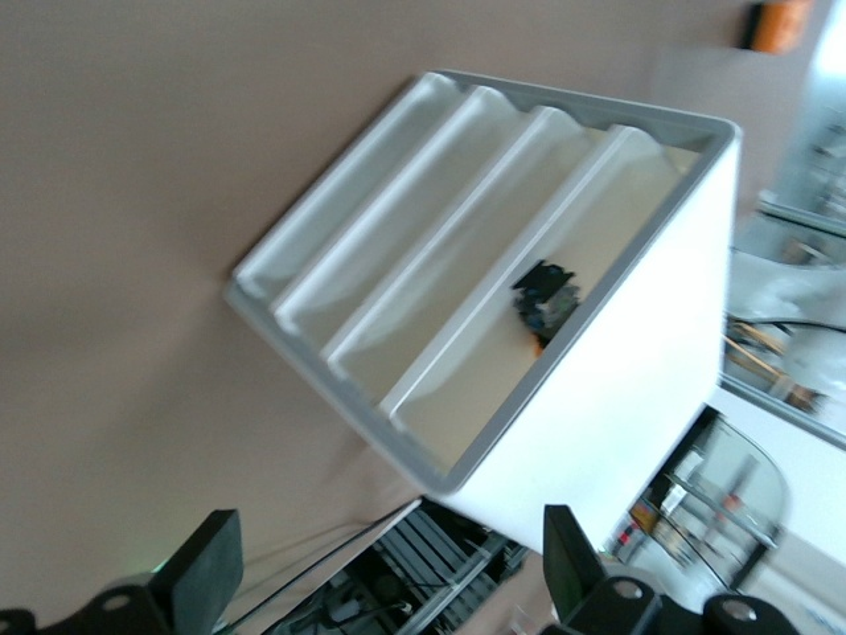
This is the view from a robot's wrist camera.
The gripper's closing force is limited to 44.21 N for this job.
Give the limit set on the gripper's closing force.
44.21 N
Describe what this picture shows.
A tilted view past two dark gripper fingers shows a white, grey-rimmed container with wavy dividers and a small dark object inside, with cluttered items in the background.
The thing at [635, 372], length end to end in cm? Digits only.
44.0
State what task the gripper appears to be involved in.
It seems to be placing a small item into a divided container or picking one out of it.
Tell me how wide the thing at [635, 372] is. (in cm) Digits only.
28.0
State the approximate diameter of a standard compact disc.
A standard compact disc is about 12 centimetres across.
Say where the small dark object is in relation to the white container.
Inside one of its compartments
